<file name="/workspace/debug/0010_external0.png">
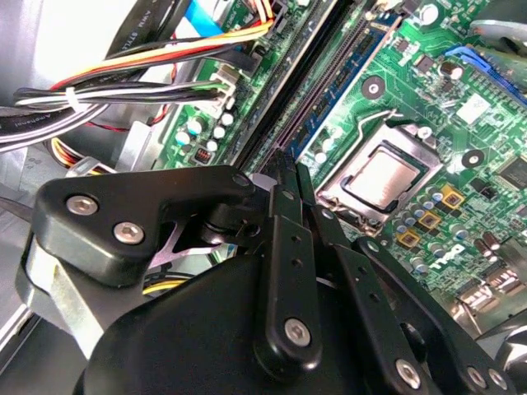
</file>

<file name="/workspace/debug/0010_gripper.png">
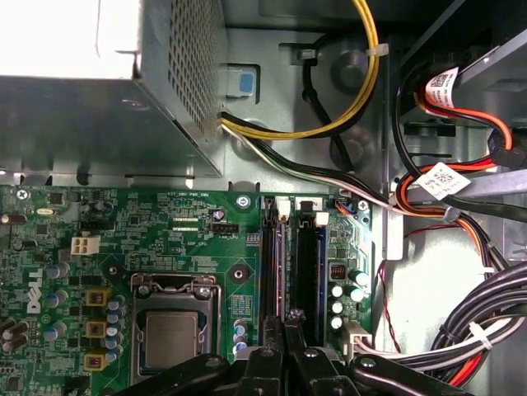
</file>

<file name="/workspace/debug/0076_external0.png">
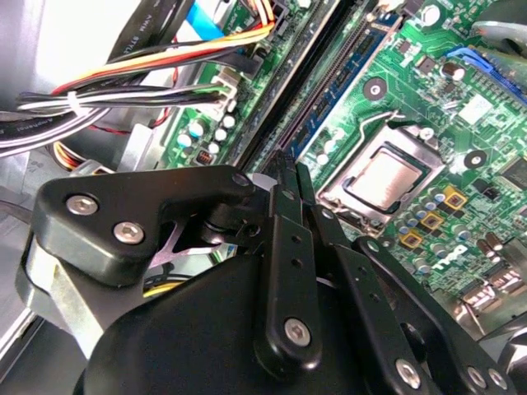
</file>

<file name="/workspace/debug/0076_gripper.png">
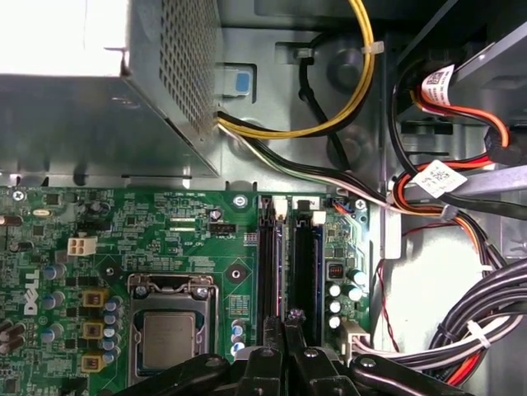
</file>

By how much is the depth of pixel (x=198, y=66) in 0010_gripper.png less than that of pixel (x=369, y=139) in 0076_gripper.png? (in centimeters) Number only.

9.4

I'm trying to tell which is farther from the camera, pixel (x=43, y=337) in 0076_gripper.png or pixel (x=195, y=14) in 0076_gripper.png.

pixel (x=43, y=337) in 0076_gripper.png

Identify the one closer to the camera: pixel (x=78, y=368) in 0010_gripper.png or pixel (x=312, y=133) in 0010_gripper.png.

pixel (x=312, y=133) in 0010_gripper.png

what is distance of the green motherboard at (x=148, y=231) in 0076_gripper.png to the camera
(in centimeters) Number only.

19.5

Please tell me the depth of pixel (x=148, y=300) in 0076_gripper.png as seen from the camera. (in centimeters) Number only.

18.9

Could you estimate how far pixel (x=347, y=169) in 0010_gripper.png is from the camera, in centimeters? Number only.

20.8

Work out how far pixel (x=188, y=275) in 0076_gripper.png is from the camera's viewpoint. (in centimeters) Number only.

19.3

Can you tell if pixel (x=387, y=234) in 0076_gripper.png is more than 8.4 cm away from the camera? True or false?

true

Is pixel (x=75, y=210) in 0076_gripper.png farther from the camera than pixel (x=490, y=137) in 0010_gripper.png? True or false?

true

